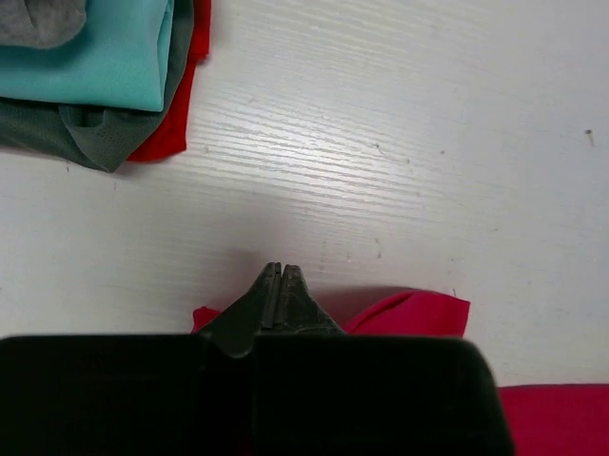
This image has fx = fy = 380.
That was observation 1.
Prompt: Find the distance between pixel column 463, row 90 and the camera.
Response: 0.204m

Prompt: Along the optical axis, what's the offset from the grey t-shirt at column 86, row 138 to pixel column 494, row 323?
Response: 0.074m

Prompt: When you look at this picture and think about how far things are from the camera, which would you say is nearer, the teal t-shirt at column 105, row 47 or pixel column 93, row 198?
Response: the teal t-shirt at column 105, row 47

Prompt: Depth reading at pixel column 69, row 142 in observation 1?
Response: 0.158m

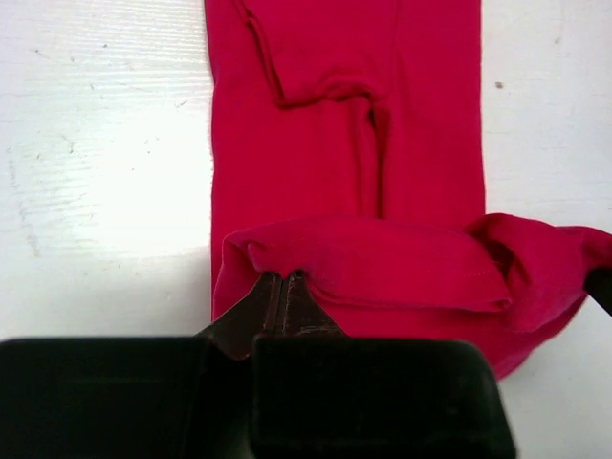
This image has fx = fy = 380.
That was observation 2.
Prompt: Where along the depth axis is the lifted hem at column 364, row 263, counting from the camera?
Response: 0.163m

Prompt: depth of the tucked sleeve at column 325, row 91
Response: 0.249m

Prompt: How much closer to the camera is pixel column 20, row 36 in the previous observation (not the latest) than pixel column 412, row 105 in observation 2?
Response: 0.157m

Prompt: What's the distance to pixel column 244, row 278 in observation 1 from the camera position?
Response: 0.205m

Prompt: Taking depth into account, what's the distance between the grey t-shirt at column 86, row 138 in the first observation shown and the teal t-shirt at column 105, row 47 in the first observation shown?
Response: 0.036m

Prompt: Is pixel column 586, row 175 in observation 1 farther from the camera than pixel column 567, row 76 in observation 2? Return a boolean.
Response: false

